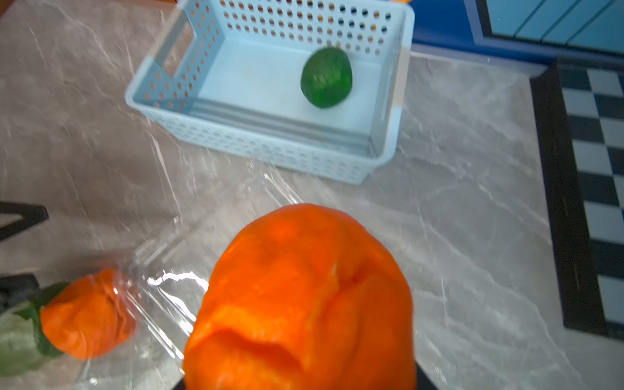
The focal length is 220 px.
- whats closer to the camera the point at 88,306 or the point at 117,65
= point at 88,306
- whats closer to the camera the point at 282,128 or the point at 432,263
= point at 432,263
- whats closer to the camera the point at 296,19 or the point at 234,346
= point at 234,346
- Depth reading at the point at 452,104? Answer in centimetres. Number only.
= 31.9
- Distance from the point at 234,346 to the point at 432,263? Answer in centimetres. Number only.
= 26.1
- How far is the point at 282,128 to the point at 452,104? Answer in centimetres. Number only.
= 25.1
